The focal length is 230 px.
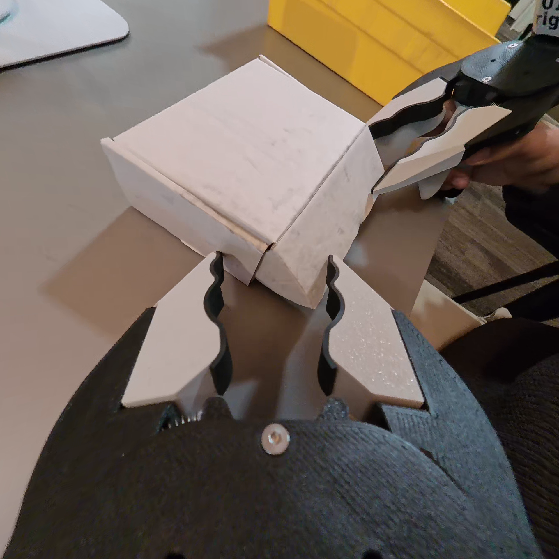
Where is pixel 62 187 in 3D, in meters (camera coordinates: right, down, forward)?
(-0.149, -0.063, 0.161)

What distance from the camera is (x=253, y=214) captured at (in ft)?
0.41

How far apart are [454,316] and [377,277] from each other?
19.6 centimetres

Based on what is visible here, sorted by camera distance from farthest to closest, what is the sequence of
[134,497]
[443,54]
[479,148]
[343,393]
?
[443,54], [479,148], [343,393], [134,497]

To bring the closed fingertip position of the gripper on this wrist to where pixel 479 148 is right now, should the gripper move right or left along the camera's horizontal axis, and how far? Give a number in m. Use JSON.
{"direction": "right", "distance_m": 0.148}

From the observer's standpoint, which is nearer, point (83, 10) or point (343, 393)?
point (343, 393)

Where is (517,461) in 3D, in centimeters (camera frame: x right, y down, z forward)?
(17.4, 13.4, 17.2)

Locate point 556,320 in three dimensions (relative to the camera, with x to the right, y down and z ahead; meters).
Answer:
(1.502, 0.225, 1.270)

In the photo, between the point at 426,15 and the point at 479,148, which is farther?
the point at 426,15

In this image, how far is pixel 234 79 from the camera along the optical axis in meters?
0.17

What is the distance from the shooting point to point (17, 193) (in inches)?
5.96

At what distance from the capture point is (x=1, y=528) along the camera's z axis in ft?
0.32

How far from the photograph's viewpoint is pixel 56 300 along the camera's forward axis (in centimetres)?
13.5

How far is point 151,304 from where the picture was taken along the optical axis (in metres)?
0.15

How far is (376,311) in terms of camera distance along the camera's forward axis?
0.296 feet

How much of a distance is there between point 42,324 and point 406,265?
27.2 centimetres

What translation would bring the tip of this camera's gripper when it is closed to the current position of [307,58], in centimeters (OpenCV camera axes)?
(3.9, -29.0, 17.1)

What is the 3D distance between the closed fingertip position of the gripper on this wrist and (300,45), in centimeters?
35.7

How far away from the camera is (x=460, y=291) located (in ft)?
4.22

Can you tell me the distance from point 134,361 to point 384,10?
40.6 centimetres

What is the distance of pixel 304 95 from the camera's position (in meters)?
0.18

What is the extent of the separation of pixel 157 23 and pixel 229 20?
99mm

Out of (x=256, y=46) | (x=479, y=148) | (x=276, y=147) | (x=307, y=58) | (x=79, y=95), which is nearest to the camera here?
(x=276, y=147)

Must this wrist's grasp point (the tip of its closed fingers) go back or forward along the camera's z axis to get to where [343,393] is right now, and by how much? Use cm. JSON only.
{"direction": "back", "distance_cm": 8.2}

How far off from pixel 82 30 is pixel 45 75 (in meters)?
0.07

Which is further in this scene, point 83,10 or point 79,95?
point 83,10

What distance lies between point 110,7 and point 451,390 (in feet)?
1.42
